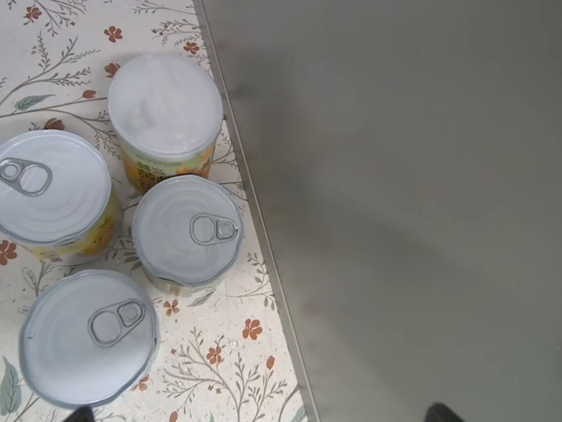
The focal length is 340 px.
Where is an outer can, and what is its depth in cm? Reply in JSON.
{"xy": [46, 187], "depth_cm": 21.5}
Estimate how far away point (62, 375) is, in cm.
19.0
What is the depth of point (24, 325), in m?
0.193
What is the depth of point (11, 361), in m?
0.236
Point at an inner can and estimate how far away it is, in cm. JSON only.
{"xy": [187, 227], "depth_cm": 23.1}
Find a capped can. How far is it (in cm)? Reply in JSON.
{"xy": [165, 107], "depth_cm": 22.3}
